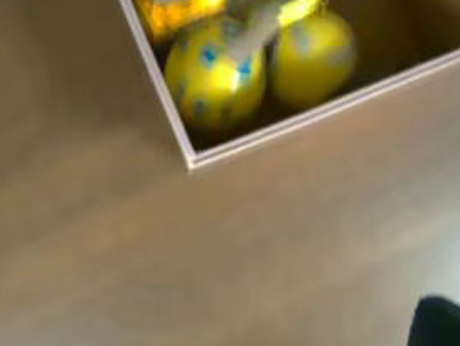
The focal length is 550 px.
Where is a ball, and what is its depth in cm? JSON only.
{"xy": [214, 83], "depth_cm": 32.9}
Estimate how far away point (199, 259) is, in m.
0.39
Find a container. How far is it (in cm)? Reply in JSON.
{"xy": [428, 9], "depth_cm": 35.4}
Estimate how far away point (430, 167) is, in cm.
38.3
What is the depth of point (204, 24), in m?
0.35
